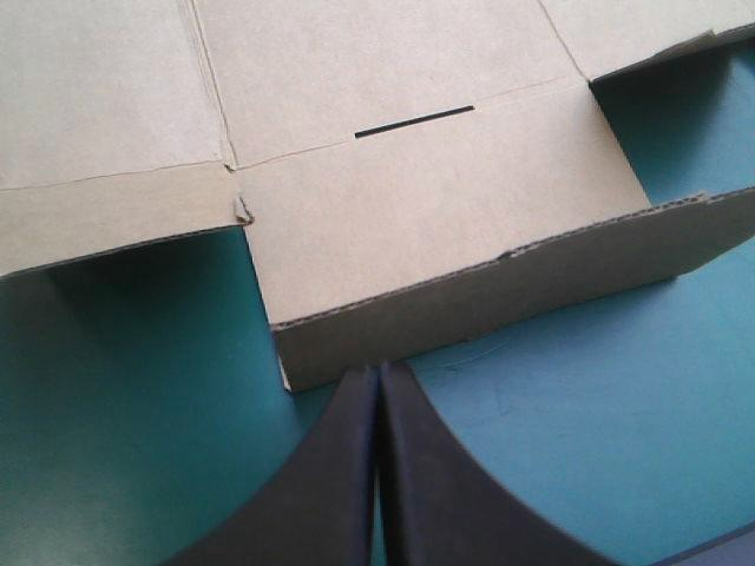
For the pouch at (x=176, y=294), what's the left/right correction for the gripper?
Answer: This photo doesn't show any pouch.
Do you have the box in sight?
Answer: Yes.
